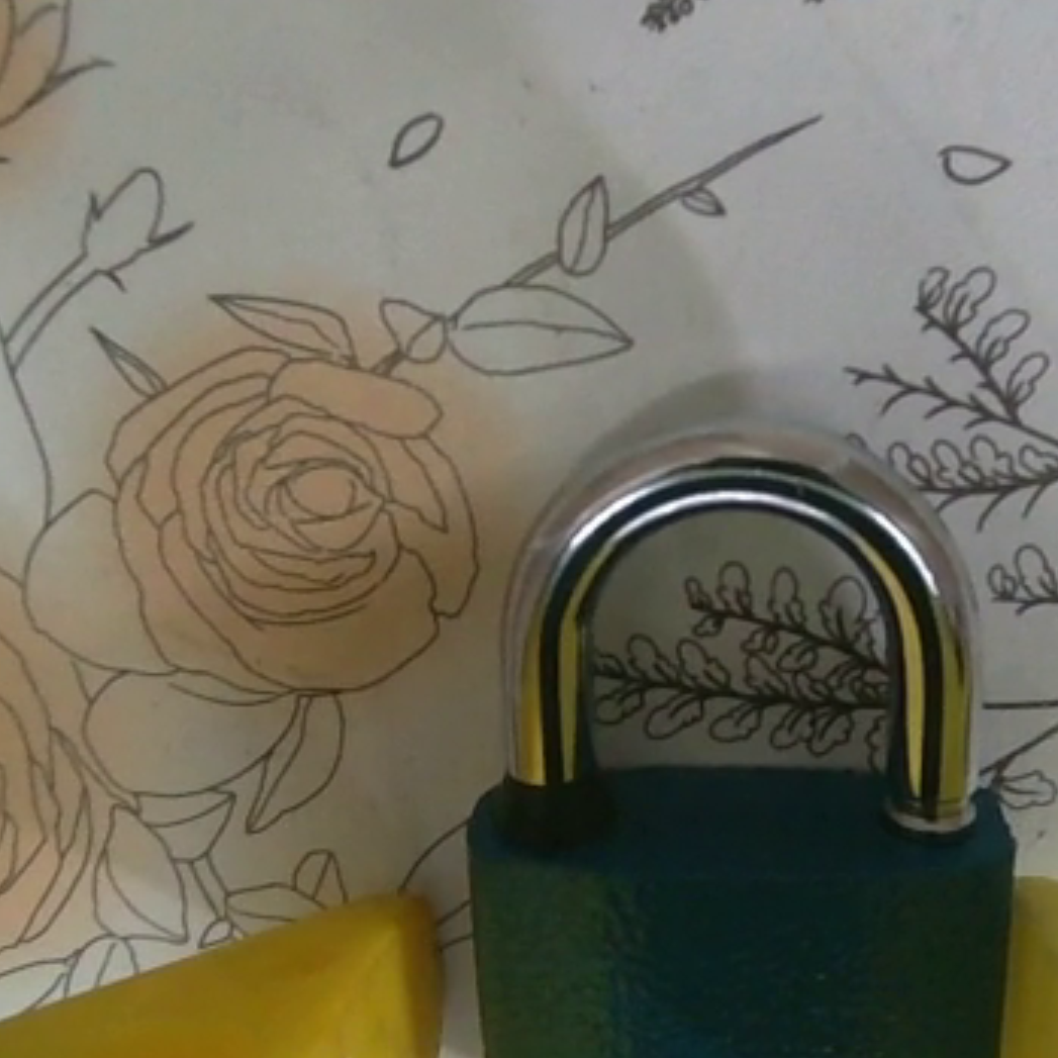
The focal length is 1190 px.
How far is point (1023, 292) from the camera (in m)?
0.078
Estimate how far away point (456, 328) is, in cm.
8.0
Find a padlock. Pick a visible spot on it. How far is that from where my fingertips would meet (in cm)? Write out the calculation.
Where the fingertips would meet: at (712, 946), depth ≈ 9.4 cm
Padlock: at (744, 965), depth ≈ 8.0 cm
Ahead = object depth - fingertip depth = 8.0 - 9.4 = -1.4 cm
Right of the fingertips ≈ 0.2 cm
Down from the fingertips ≈ -0.4 cm
Distance = √(ahead² + right² + down²) = √((-1.4)² + 0.2² + (-0.4)²) = 1.5 cm
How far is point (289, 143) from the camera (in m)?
0.077
